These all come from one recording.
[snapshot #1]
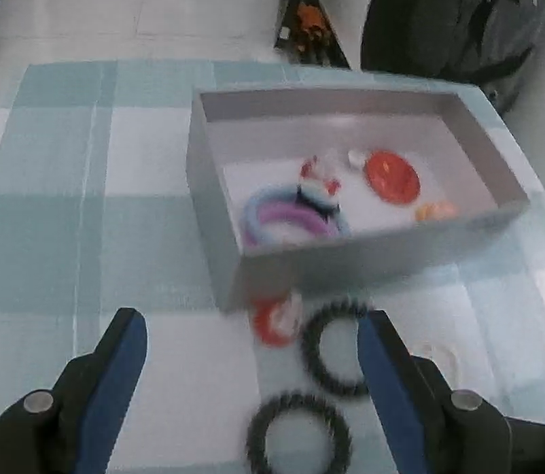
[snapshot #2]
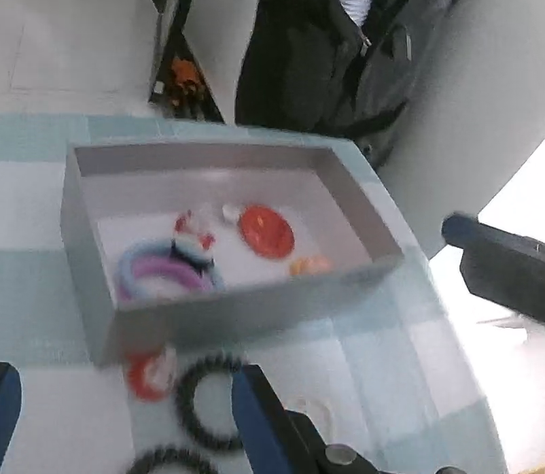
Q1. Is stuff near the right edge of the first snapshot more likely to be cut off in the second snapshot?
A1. No

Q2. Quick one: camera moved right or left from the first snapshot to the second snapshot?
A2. Right

